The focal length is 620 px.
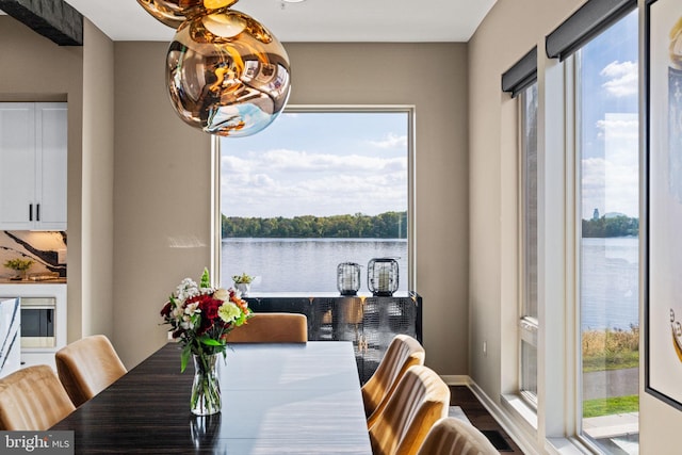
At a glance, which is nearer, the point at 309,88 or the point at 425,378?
the point at 425,378

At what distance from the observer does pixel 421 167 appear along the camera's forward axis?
5.06 metres

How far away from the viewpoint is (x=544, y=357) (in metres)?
3.20

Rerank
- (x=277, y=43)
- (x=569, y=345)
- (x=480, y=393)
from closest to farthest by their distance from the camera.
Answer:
(x=277, y=43) → (x=569, y=345) → (x=480, y=393)

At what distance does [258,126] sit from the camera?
2008 mm

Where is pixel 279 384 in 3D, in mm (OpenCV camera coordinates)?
(-245, 625, 2463)

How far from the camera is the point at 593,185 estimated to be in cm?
301

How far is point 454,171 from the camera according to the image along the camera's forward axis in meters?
5.06

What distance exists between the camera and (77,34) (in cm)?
431

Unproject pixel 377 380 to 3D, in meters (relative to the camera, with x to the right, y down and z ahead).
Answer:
(0.18, 0.73, 2.94)

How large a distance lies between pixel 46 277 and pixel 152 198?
1.01m

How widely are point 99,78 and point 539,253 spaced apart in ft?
11.5

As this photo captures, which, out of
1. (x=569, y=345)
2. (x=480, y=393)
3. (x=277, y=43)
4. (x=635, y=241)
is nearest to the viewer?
(x=277, y=43)

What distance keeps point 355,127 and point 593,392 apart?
2995mm

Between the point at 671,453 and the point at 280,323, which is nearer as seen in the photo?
the point at 671,453

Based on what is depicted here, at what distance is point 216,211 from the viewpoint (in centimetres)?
520

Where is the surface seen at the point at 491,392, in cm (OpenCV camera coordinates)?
(106, 116, 432)

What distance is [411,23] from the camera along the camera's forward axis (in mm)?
4605

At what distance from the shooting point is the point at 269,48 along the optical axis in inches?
74.5

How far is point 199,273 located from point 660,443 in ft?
12.3

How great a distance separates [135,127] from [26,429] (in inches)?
133

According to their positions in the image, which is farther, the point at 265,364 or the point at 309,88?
the point at 309,88

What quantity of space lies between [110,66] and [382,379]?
3538 mm
